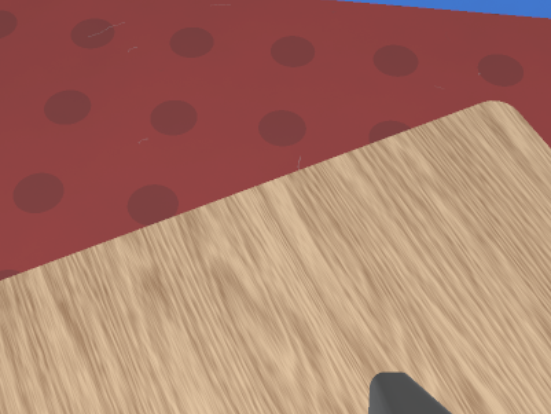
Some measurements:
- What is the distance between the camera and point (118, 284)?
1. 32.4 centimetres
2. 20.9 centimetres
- 1. 32.4 centimetres
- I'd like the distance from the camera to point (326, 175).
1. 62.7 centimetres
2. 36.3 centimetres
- 2. 36.3 centimetres
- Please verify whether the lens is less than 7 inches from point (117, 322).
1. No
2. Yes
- 1. No
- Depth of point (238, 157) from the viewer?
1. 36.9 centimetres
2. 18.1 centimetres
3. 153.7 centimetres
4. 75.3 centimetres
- 1. 36.9 centimetres
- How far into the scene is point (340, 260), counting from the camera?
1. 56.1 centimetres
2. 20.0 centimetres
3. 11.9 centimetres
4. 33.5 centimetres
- 4. 33.5 centimetres
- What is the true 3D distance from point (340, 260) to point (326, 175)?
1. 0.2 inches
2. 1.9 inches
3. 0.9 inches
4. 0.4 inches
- 2. 1.9 inches
